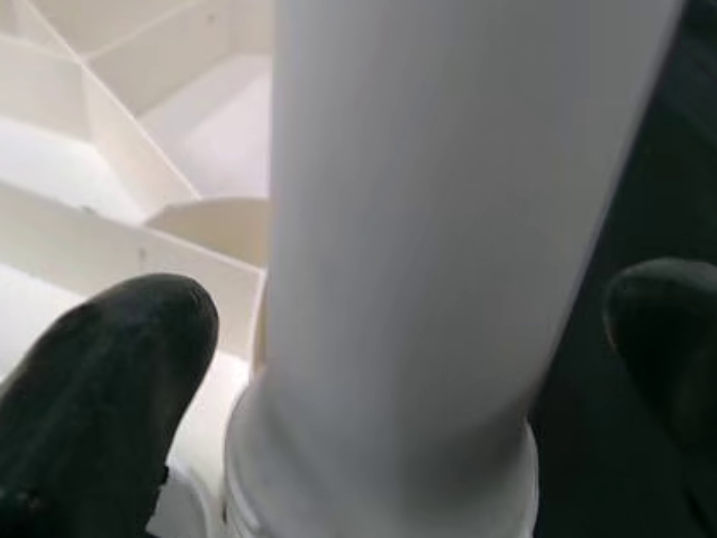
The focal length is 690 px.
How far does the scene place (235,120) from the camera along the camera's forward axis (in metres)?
0.253

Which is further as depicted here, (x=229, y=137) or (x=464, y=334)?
(x=229, y=137)

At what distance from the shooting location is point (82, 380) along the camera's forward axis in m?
0.066

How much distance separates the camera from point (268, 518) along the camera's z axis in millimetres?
89

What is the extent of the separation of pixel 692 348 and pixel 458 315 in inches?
1.41

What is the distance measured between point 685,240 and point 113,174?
18.3 centimetres

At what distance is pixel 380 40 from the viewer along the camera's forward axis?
0.050 metres

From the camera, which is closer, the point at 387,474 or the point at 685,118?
the point at 387,474

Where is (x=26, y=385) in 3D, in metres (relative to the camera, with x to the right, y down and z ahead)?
(-0.031, 0.011, 0.064)

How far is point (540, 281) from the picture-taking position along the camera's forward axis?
64mm

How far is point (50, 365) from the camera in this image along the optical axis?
66 millimetres

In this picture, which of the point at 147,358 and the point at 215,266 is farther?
the point at 215,266

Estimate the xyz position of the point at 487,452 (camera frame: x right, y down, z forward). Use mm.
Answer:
(15, 21, 80)

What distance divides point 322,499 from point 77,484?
3.2 centimetres

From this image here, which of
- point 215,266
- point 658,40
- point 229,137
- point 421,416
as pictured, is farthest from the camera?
point 229,137

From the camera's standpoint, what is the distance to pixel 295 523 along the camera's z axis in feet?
0.283

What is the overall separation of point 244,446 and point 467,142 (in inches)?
2.10

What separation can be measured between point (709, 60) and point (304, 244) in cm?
35.4

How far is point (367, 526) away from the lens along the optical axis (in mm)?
83

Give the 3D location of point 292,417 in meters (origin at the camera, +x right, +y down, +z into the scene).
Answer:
(-0.008, 0.017, 0.079)

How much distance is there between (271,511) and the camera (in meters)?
0.088

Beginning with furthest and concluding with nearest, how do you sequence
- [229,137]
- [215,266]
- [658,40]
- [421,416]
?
[229,137] > [215,266] > [421,416] > [658,40]

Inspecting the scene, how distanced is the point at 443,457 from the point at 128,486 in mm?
33
